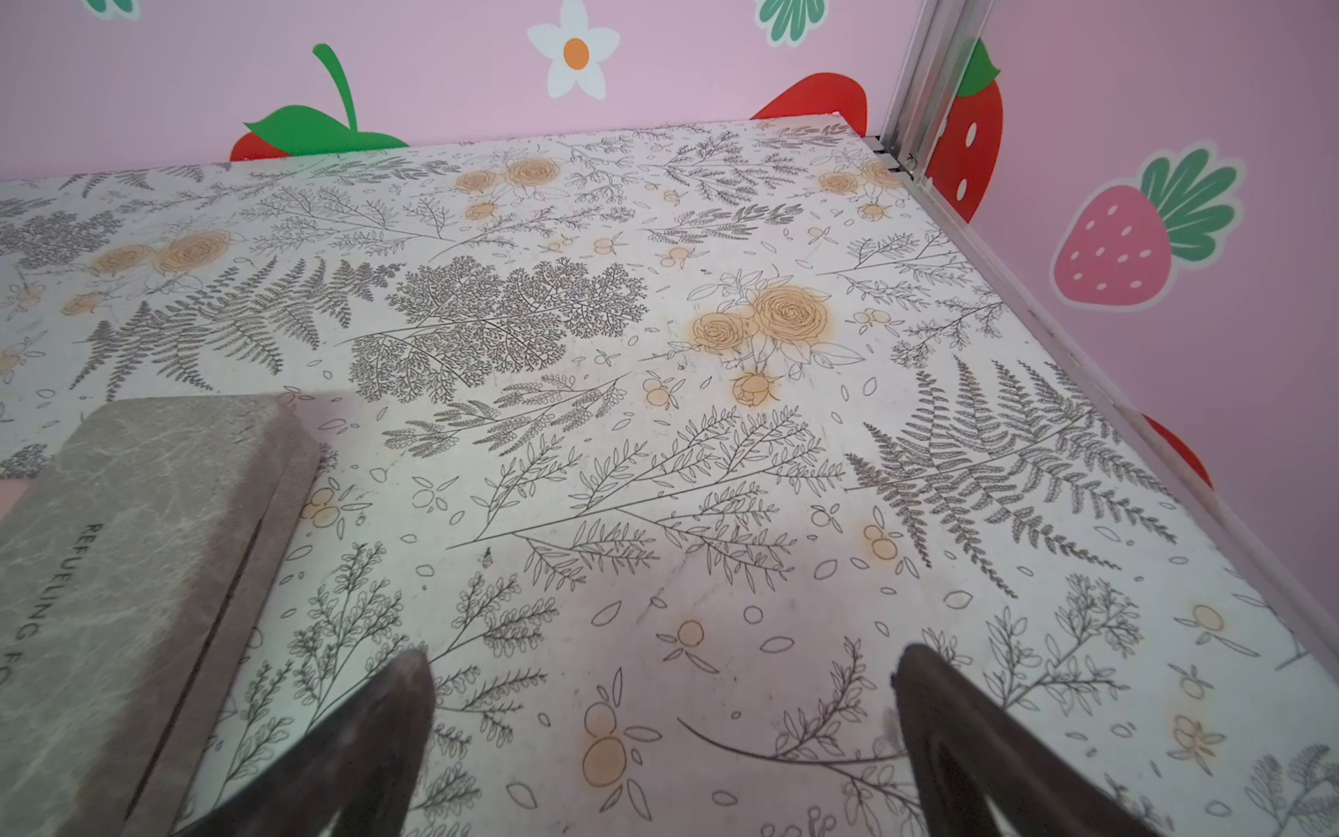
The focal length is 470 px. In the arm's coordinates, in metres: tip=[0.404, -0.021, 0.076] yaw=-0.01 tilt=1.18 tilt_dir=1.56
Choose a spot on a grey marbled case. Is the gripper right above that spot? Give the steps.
Grey marbled case: at (130, 580)
Going straight down, the gripper lands at: (666, 747)
Error right in the image ≈ -0.177 m
Error up in the image ≈ 0.037 m
Image right, in the arm's axes = (cos(yaw), sin(yaw)) = (cos(-0.01), sin(-0.01)) = (1.000, -0.010)
Image up, in the arm's axes = (-sin(yaw), cos(yaw)) = (0.010, 1.000)
Move = error right * image right + error up * image up = -0.177 * (1.000, -0.010) + 0.037 * (0.010, 1.000) = (-0.177, 0.039) m
Target = tip + move = (0.404, -0.021) + (-0.177, 0.039) = (0.227, 0.018) m
Length of the move = sqrt((-0.177)^2 + 0.039^2) = 0.181 m
Lined up (within 0.02 m)? 0.181 >= 0.02, so no
